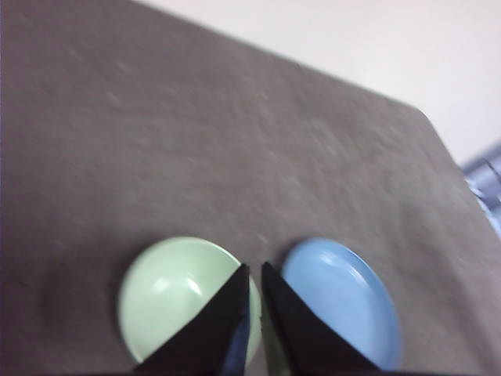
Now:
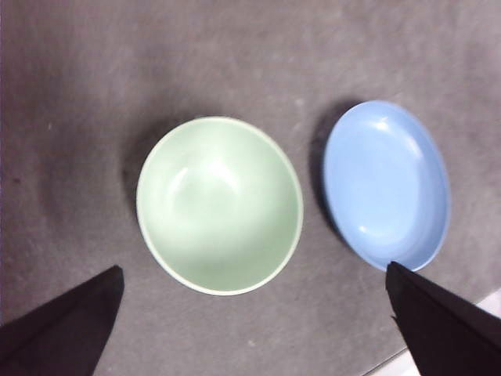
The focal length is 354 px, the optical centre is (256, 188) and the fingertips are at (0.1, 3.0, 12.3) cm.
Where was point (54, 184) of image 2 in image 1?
[53, 289]
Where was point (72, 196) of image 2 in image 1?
[65, 300]
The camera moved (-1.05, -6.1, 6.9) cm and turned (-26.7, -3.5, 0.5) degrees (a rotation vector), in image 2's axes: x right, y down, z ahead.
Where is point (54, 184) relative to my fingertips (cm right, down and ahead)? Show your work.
Match in image 1: (53, 289)
Lens distortion: small
Without the rotation = (53, 289) rotated by (26.7, 3.5, -0.5) degrees = (85, 122)
Disparity in y = 122 − 184 = -62 px
Pixels from centre = 122 − 188 = -66 px
Depth = (focal length × move down − pixels from centre × move ahead) / disparity = (354 × (-6.1) − (-66) × 6.9) / (-62) = (-2159.4 − (-455.4)) / (-62) = -1704 / (-62) = 27.5 cm
Right of the camera = (x − centre x) × depth / focal length = (54 − 256) × 27.5 / 354 = -15.7 cm
Down from the camera = (y − centre y) × depth / focal length = (184 − 188) × 27.5 / 354 = -0.3 cm
Offset = (right, down, depth) − fingertips = (-15.7, -0.3, 27.5) − (0.1, 3.0, 12.3) = (-15.8, -3.3, 15.2) cm
Is that point where the fingertips would close? no
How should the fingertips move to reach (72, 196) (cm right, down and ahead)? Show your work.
Match in image 1: (65, 300)
Lens distortion: small
Without the rotation = (65, 300) rotated by (26.7, 3.5, -0.5) degrees = (98, 132)
Disparity in y = 132 − 196 = -64 px
Pixels from centre = 132 − 188 = -56 px
Depth = (focal length × move down − pixels from centre × move ahead) / disparity = (354 × (-6.1) − (-56) × 6.9) / (-64) = (-2159.4 − (-386.4)) / (-64) = -1773 / (-64) = 27.7 cm
Right of the camera = (x − centre x) × depth / focal length = (72 − 256) × 27.7 / 354 = -14.4 cm
Down from the camera = (y − centre y) × depth / focal length = (196 − 188) × 27.7 / 354 = 0.6 cm
Offset = (right, down, depth) − fingertips = (-14.4, 0.6, 27.7) − (0.1, 3.0, 12.3) = (-14.5, -2.4, 15.4) cm
Is that point where the fingertips would close? no
